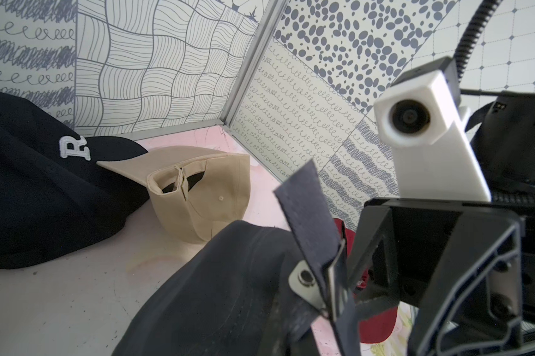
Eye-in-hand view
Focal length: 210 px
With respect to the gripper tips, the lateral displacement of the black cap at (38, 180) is 25.3 cm to the left.
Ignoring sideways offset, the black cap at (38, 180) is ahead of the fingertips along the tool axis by 13.2 cm.
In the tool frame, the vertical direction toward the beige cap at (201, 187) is down.
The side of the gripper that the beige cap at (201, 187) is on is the left.
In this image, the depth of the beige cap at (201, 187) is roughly 38.3 cm.
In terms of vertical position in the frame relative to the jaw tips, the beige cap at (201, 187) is further up.
